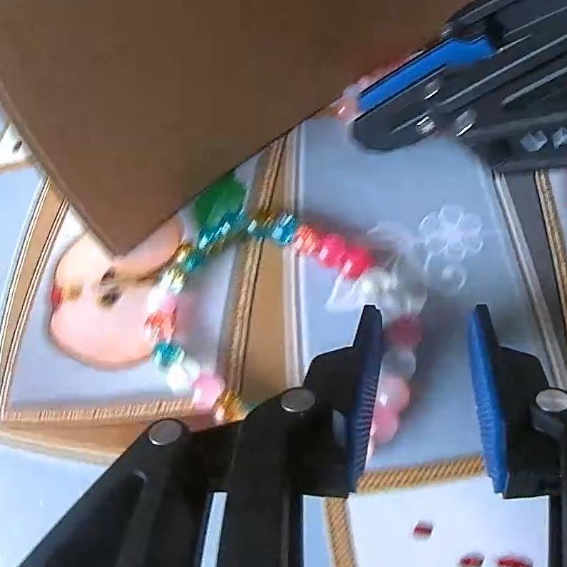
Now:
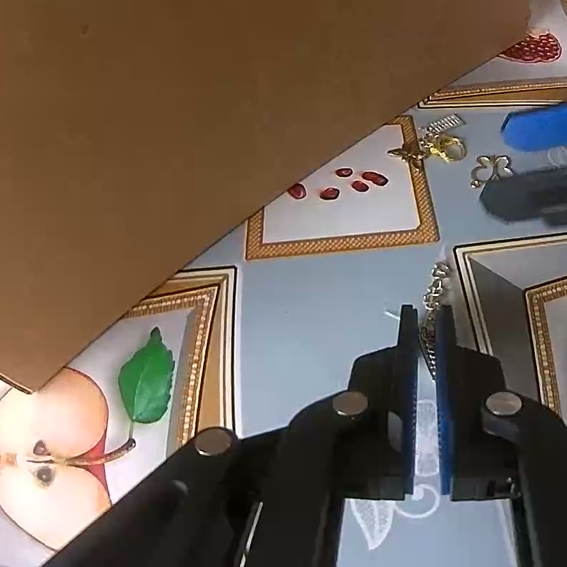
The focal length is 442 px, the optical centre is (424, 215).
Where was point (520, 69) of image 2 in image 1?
hidden
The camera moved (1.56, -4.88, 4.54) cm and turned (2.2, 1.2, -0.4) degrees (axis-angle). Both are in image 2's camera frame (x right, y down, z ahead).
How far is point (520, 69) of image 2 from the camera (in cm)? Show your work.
Same point in image 1: hidden, so can't triangulate
Estimated depth: about 22.3 cm
